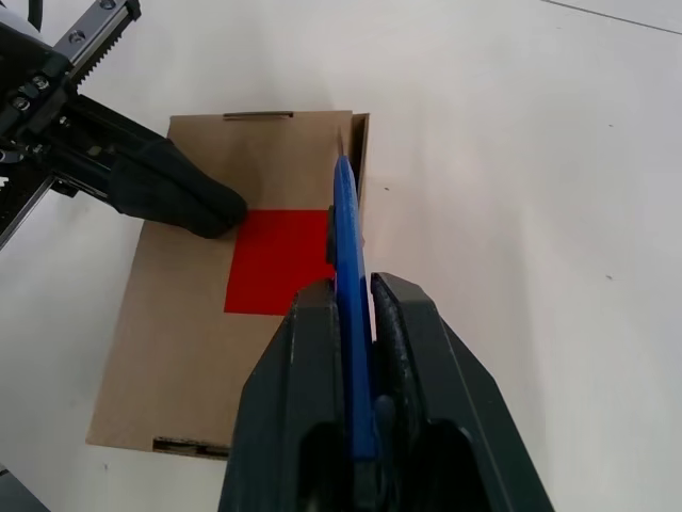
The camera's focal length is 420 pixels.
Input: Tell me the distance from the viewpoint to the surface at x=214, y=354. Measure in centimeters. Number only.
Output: 15.1
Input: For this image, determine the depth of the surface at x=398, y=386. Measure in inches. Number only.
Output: 2.5
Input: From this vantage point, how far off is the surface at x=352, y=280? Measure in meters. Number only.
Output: 0.084
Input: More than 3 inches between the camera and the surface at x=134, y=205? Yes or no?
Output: Yes.
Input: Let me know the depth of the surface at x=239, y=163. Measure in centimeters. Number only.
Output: 18.2
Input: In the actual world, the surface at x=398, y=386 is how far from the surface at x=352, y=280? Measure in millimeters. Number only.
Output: 25
